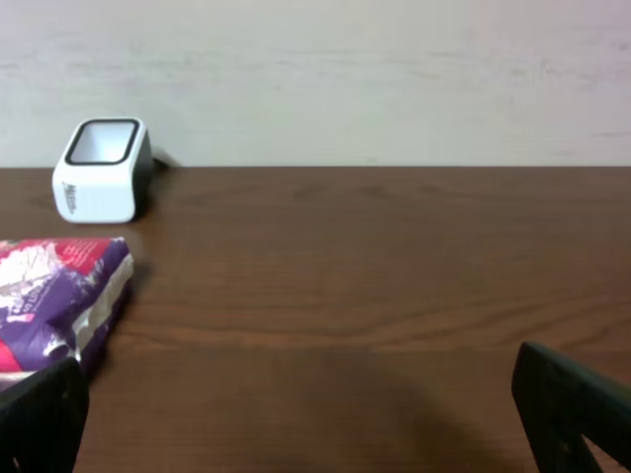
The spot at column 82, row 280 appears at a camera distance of 28.6 centimeters.
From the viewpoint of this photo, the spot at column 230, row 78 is 53.2 centimeters away.
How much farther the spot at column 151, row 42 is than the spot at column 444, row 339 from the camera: 16.9 centimeters.
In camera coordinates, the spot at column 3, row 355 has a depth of 24.2 centimeters.
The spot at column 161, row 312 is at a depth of 34.9 centimeters.
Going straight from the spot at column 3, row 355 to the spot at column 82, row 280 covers 6.5 centimeters.
